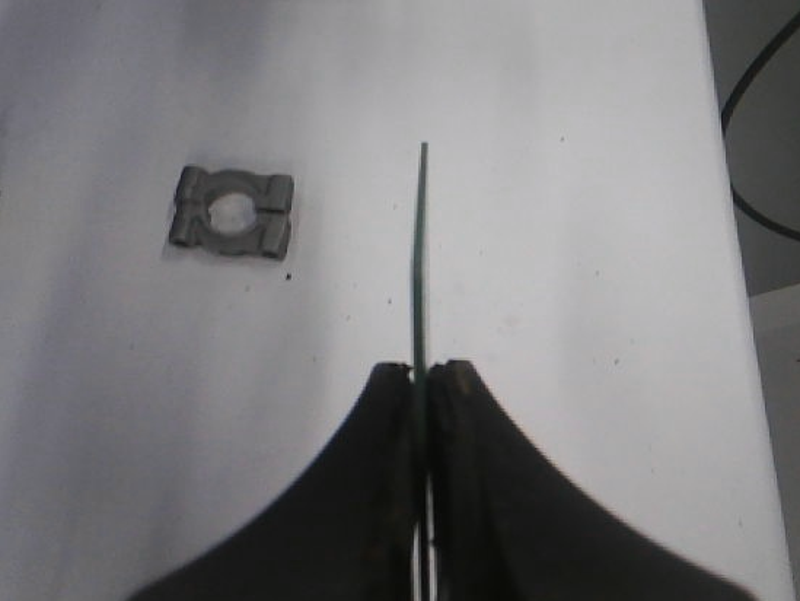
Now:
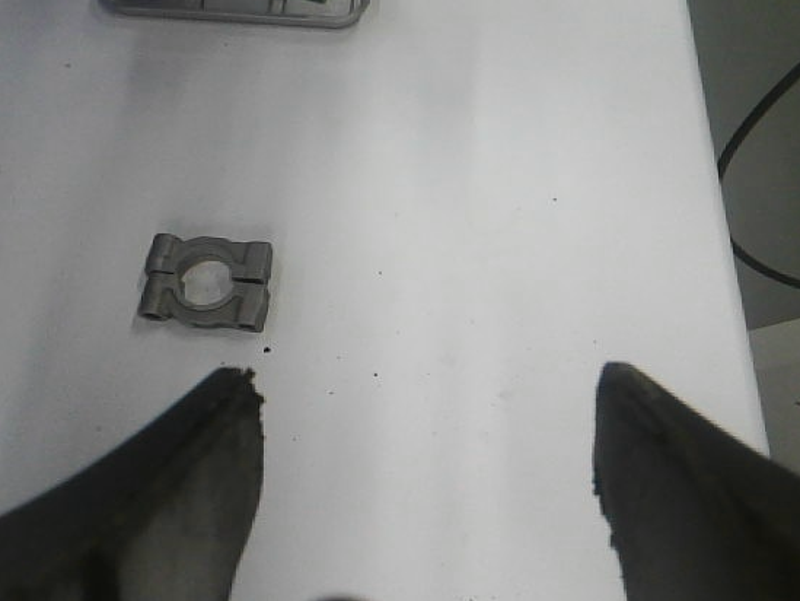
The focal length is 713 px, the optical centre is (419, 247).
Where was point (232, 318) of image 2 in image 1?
[256, 246]
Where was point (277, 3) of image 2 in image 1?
out of view
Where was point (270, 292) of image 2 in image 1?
[291, 222]
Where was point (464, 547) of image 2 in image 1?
hidden
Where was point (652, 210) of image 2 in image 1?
[657, 154]
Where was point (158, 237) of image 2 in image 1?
[186, 169]
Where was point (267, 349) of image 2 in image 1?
[289, 276]
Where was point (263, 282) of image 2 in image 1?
[284, 212]
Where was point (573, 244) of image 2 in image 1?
[580, 184]
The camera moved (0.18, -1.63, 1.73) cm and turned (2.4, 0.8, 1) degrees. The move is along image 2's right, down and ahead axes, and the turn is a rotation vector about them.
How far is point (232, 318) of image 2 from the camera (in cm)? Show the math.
Match in image 1: (256, 246)
Lens distortion: small
Corrected for the turn = (256, 246) rotated by (-2.4, -0.8, -1) degrees = (246, 279)
Disparity in y = 279 - 318 = -39 px
Pixels from centre = 279 - 247 = 32 px
Depth = (focal length * move down - pixels from centre * move ahead) / disparity = (713 * (-1.63) - 32 * 1.73) / (-39) = (-1162.19 - 55.36) / (-39) = -1217.55 / (-39) = 31.2 cm
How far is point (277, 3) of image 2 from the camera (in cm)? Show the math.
Match in image 1: out of view, so can't triangulate
Estimated depth ≈ 39.6 cm
